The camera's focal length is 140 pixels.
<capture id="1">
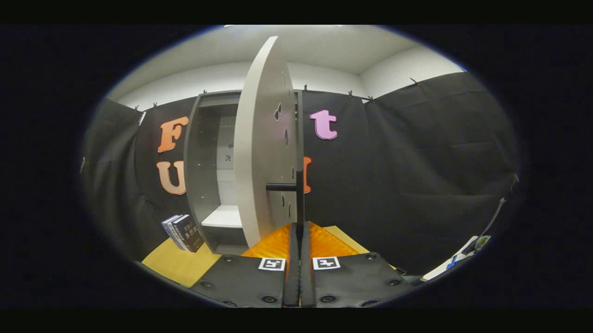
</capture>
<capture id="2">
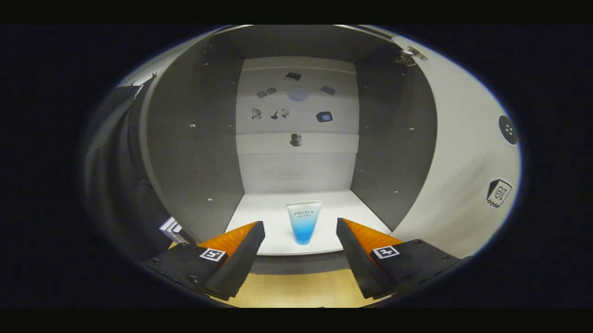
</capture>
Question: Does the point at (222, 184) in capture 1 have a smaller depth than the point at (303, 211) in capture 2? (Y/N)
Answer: N.

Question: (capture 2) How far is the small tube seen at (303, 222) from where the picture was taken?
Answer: Approx. 23.6 centimeters.

